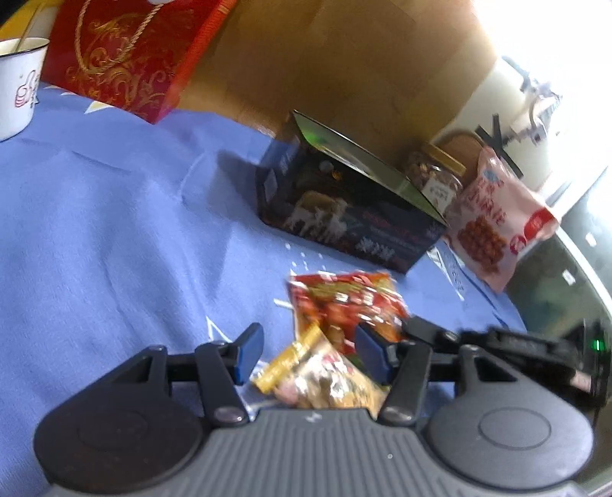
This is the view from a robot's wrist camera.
How far apart, point to point, are the surface at (213, 407) and the surface at (253, 350)?

A string stretched from the surface at (213, 407) to the surface at (253, 350) would measure 2.1 inches.

Range to the surface at (318, 238)?

Along the camera's viewing axis, the surface at (318, 238) is 10.6 inches out.

Which one is farther, camera-wise: the surface at (253, 350) or the surface at (213, 407)?

Comparing how far the surface at (253, 350) and the surface at (213, 407) are from the camera, the farther is the surface at (253, 350).

What depth would a depth sensor at the camera report for the surface at (317, 473)?

Relative to the camera, the surface at (317, 473) sits at a depth of 1.7 inches.

